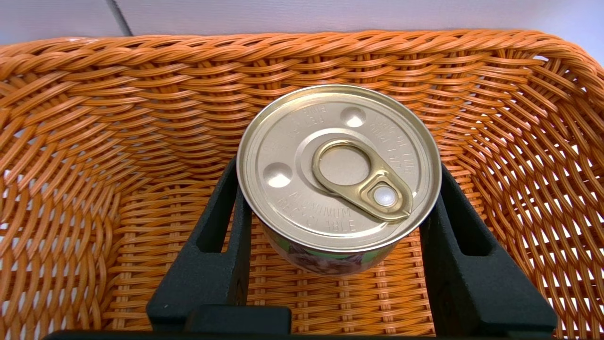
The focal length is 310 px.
Question: I need the actual distance from the spot at pixel <217, 316> to the spot at pixel <82, 91>, not the on-screen one. Give it in inches. Just the number.
Answer: 5.0

Question: Is the gap between the camera and the spot at pixel <257, 16> smaller than 4 in? Yes or no?
Answer: No.

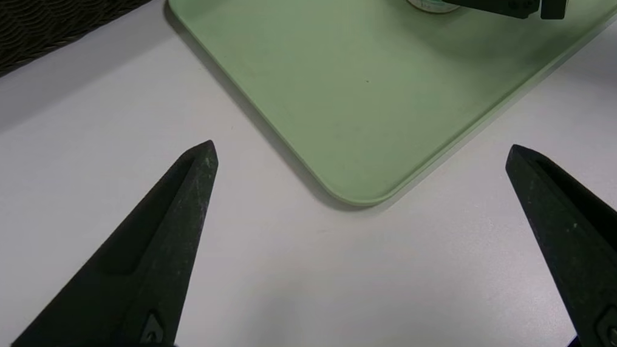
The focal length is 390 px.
Question: I need the actual distance from the spot at pixel <167, 65> to the spot at pixel <240, 230>, not the on-screen one. Give it in inches. Just the number.
Answer: 6.2

Question: Is the gap between the camera and the spot at pixel <240, 230> smaller than 4 in? Yes or no?
Answer: No.

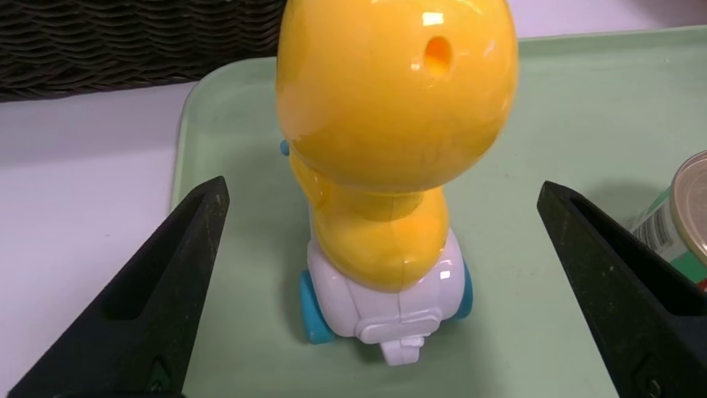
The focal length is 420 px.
Question: I need the actual distance from the spot at pixel <17, 359> to the duck toy seen at <390, 129>, not the on-screen one. Give it in inches. Just the number.
Answer: 6.4

Question: Is the gap between the camera and the spot at pixel <216, 395> smaller than 4 in? Yes or no?
Answer: No.

